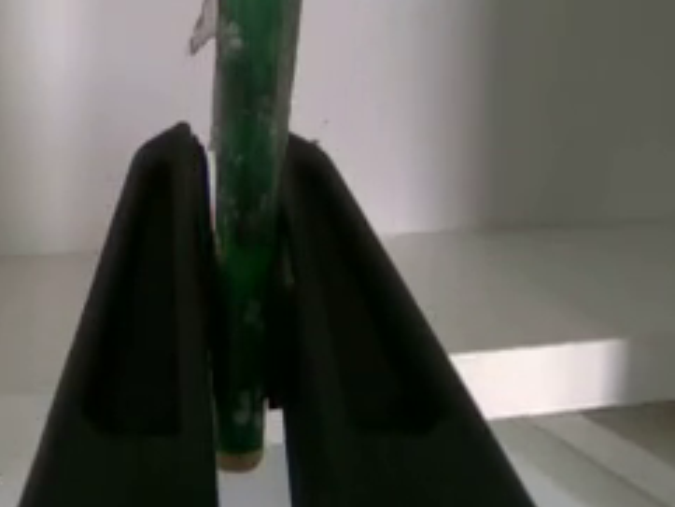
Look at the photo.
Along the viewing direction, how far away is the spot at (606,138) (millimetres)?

398 millimetres

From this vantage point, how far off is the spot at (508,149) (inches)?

15.1 inches

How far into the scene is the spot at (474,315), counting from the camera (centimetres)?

26.8 centimetres

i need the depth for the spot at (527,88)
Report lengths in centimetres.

38.2 centimetres

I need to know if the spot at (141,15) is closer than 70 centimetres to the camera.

yep

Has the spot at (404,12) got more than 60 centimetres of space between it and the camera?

nope

